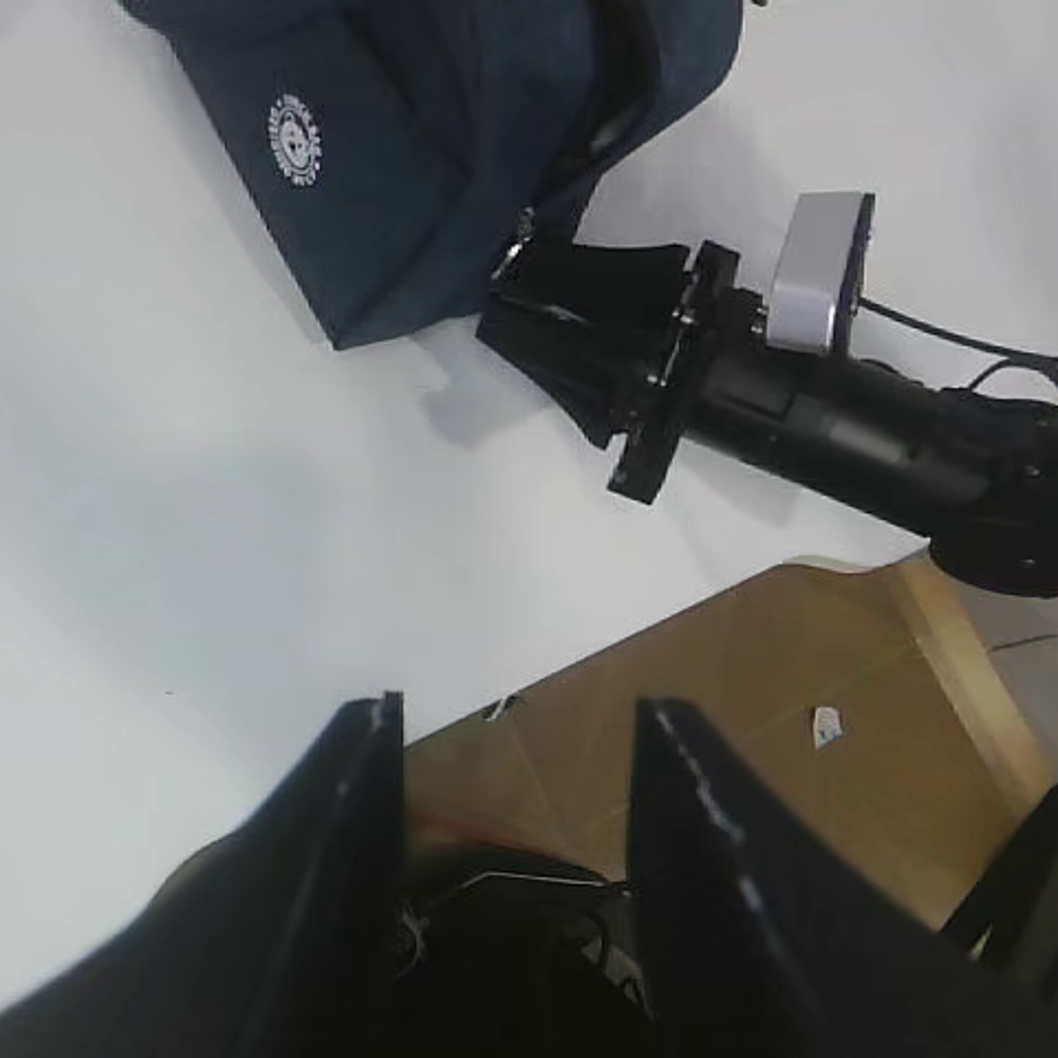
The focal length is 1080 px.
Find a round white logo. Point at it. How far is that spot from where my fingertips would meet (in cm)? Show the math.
Where the fingertips would meet: at (521, 778), depth ≈ 12.0 cm
Round white logo: at (296, 137), depth ≈ 41.4 cm
Ahead = object depth - fingertip depth = 41.4 - 12.0 = 29.4 cm
Right of the fingertips ≈ -8.0 cm
Down from the fingertips ≈ -16.7 cm
Total distance = sqrt(ahead^2 + right^2 + down^2) = sqrt(29.4^2 + (-8.0)^2 + (-16.7)^2) = 34.7 cm
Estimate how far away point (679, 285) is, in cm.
39.3
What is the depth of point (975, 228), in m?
0.656
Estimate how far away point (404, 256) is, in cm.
41.5
